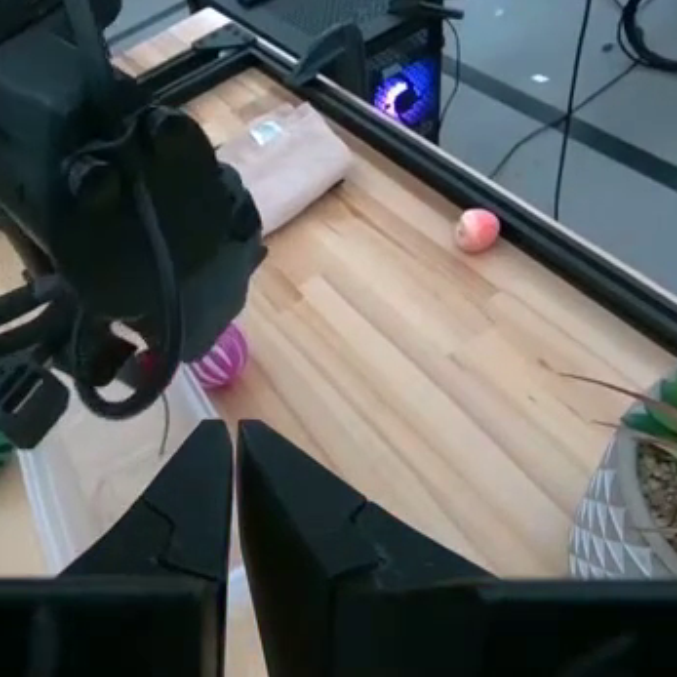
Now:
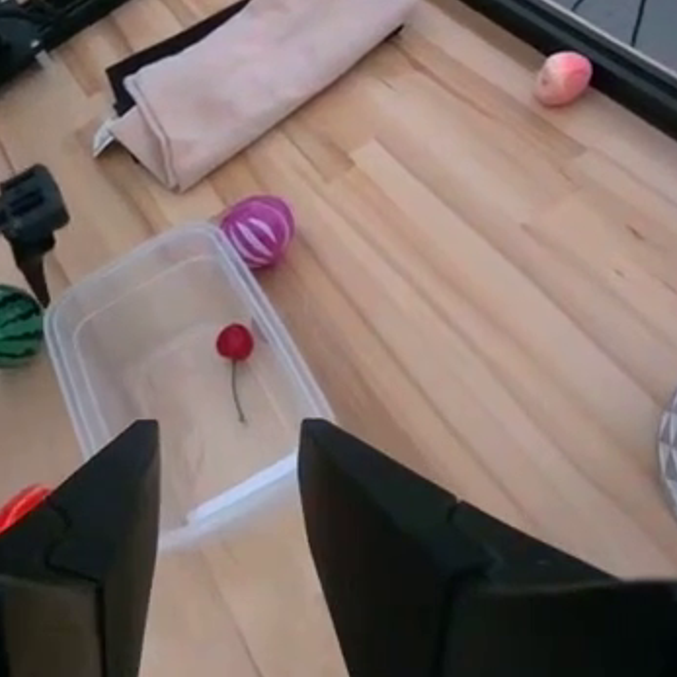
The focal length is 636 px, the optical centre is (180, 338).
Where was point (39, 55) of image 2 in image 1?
hidden
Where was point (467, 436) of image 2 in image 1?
hidden
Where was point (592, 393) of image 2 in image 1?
[512, 507]
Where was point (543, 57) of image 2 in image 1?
[460, 212]
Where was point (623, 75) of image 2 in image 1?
[524, 229]
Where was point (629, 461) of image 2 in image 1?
[546, 571]
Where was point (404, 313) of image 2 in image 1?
[346, 431]
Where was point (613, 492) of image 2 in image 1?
hidden
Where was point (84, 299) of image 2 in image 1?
hidden
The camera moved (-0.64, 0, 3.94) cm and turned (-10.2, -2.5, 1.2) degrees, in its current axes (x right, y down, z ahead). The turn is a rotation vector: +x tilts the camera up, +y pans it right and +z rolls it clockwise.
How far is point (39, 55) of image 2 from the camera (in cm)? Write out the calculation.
In image 1: hidden, so can't triangulate
Estimated depth ≈ 64.2 cm
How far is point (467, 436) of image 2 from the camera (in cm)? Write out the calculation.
In image 1: hidden, so can't triangulate
Estimated depth ≈ 35.5 cm
